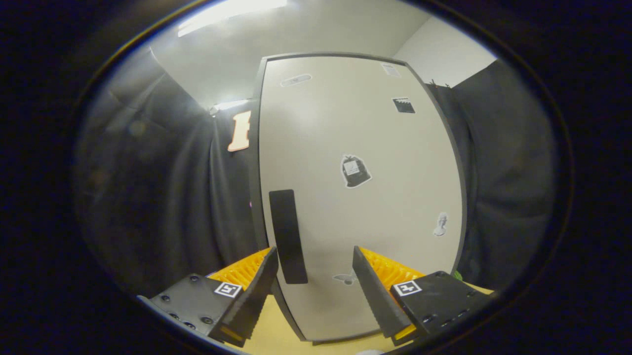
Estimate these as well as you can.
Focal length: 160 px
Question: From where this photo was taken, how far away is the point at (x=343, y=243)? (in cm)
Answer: The depth is 20.1 centimetres.

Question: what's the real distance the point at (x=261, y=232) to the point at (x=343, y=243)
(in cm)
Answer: I'd say 11.4 centimetres.

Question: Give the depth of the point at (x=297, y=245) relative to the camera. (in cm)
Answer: 20.1 centimetres, roughly.

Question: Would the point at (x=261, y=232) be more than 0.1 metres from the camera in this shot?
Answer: yes

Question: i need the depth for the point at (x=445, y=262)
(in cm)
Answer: 19.1 centimetres or so.

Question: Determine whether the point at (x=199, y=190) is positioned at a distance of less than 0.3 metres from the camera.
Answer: no

